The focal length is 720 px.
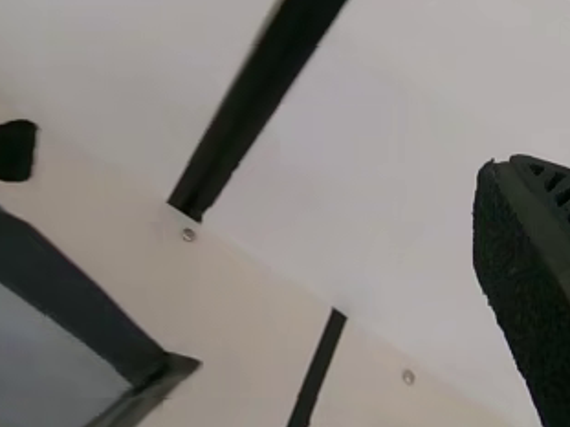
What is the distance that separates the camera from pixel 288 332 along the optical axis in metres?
0.701

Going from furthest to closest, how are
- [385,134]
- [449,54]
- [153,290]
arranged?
[153,290], [385,134], [449,54]

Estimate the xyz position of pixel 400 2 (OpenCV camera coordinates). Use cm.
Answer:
(7.7, -14.0, 46.7)

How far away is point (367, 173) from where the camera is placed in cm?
59.0

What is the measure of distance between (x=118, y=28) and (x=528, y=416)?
545mm

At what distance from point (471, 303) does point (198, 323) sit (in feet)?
0.808

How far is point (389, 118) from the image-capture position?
21.27 inches

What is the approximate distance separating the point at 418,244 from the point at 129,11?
311mm

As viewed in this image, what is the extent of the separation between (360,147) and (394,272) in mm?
147

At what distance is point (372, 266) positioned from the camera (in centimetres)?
67.3

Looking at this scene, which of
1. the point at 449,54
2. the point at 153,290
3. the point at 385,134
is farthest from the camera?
the point at 153,290

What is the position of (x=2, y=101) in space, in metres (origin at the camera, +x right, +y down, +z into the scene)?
(-0.276, -0.109, 0.694)

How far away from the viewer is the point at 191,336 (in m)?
0.657

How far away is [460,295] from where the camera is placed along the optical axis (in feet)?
2.150

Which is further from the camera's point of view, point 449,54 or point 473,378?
point 473,378

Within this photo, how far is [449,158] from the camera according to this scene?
0.547m

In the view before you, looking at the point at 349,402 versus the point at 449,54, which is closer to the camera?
the point at 449,54

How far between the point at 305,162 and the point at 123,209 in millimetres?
195

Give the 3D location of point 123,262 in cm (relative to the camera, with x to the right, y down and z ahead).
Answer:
(-14.7, 4.4, 66.4)

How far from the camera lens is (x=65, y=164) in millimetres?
690

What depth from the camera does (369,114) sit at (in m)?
0.544

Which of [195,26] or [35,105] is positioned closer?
[195,26]
